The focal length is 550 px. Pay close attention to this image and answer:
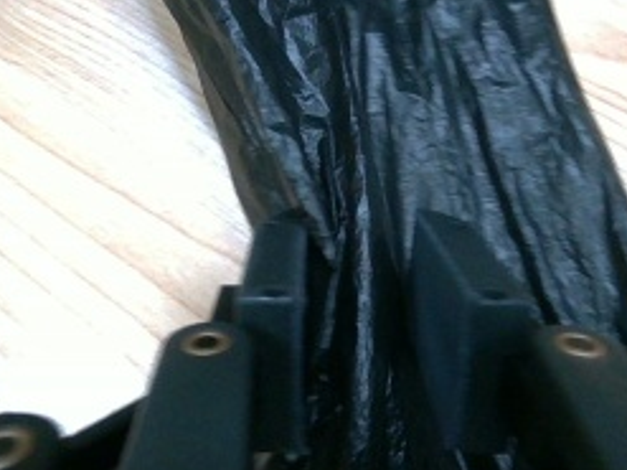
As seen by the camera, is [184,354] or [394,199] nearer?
[184,354]

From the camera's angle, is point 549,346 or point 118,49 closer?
point 549,346

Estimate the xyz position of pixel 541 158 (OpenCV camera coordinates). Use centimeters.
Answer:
(4.1, -1.4, 10.0)

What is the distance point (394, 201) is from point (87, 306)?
0.213 ft

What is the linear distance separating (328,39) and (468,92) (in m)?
0.028

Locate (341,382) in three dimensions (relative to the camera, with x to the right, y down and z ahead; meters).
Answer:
(0.004, 0.023, 0.088)

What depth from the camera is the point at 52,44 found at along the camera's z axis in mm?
130

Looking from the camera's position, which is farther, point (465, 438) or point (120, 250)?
point (120, 250)

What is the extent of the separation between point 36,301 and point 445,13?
0.100 m

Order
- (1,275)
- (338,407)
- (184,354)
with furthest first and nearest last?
(1,275) → (338,407) → (184,354)

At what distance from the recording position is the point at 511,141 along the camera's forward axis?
0.100 meters

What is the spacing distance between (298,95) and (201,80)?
3.3 centimetres

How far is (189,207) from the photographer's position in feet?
0.387

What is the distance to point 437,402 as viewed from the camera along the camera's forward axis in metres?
0.081

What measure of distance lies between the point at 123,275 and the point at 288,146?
0.045m

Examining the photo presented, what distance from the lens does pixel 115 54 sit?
0.424 feet

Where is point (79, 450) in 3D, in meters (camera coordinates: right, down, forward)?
(-0.026, 0.024, 0.062)

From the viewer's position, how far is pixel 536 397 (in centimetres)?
6.3

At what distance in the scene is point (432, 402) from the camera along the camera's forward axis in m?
0.083

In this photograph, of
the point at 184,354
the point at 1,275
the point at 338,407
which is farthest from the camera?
the point at 1,275

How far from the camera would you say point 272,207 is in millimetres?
97

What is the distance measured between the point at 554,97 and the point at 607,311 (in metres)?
0.040

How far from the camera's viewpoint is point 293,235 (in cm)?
8.8
